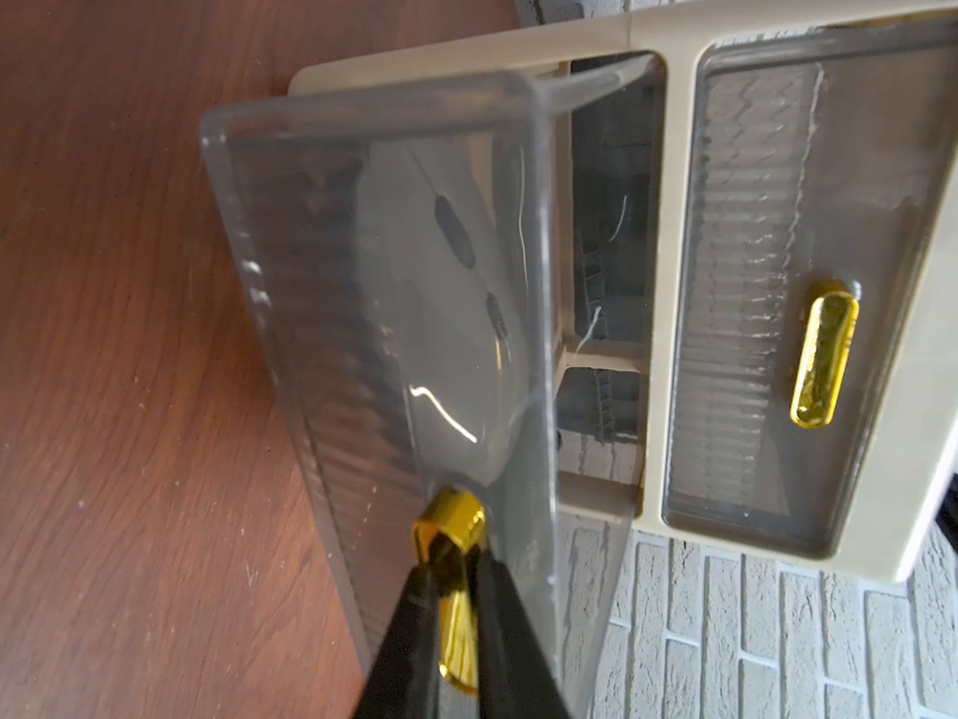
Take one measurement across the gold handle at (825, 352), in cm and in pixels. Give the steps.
Real span ≈ 5.1 cm
Edge pixels: (811, 427), (839, 282)
Span in the image = √((839 − 811)² + (427 − 282)²) = 148 px
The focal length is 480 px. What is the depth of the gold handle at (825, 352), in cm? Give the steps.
Distance from the camera = focal length × real span ÷ span in the image = 480 × 5.1 ÷ 148 = 16.5 cm
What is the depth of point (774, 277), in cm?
16.0
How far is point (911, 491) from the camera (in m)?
0.170
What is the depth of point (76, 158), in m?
0.135
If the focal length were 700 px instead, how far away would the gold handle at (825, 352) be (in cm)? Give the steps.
Distance from the camera = focal length × real span ÷ span in the image = 700 × 5.1 ÷ 148 = 24.1 cm
